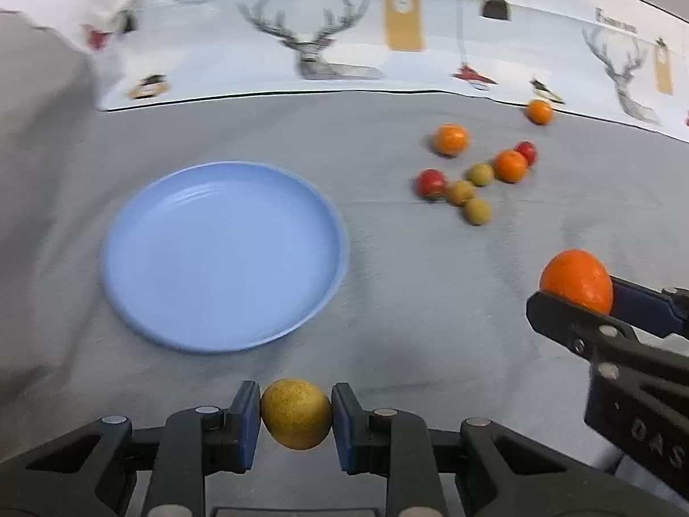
<question>If someone claimed the orange @ column 572, row 274 is larger than the light blue plate @ column 222, row 256, would they be in error?</question>
<answer>Yes</answer>
<question>If the gripper is at the image centre, which way, right or left, must it move in the image to get away from the orange @ column 572, row 274?</question>
<answer>Left</answer>
<question>If I'm facing the camera, should I look to my right or left of the orange @ column 572, row 274 to find the small yellow fruit @ column 296, row 411?</question>
<answer>Right</answer>
<question>Trimming one side off the image so that the light blue plate @ column 222, row 256 stays in, which side goes, the right or left?</question>
<answer>Right</answer>
<question>Would a sticker reading 'bigger of the pair' be misplaced if it went on the light blue plate @ column 222, row 256 rather than the orange @ column 572, row 274?</question>
<answer>No</answer>
